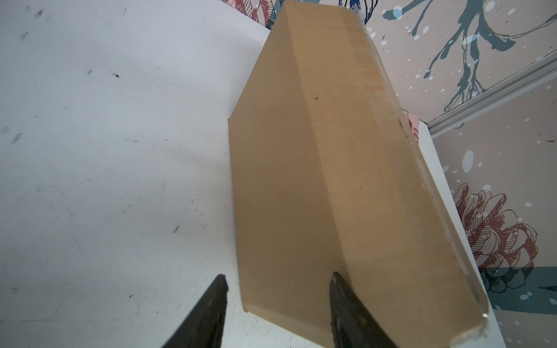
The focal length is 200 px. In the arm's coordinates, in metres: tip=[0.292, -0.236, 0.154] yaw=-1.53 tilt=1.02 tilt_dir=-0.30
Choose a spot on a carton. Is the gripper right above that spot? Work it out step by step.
Carton: at (316, 180)
Where the gripper would land: (210, 279)
Offset right in the picture ≈ 0.021 m
Offset up in the picture ≈ 0.049 m
Picture right, in the arm's axes = (cos(yaw), sin(yaw)) = (cos(-1.53), sin(-1.53)) = (0.041, -0.999)
Picture up, in the arm's axes = (-sin(yaw), cos(yaw)) = (0.999, 0.041)
Move = offset right × picture right + offset up × picture up = 0.021 × (0.041, -0.999) + 0.049 × (0.999, 0.041) = (0.050, -0.019) m
Target = tip + move = (0.292, -0.236) + (0.050, -0.019) = (0.342, -0.255) m
Length of the move = √(0.050² + (-0.019)²) = 0.053 m
Lined up (within 0.02 m)? 0.053 ≥ 0.02, so no
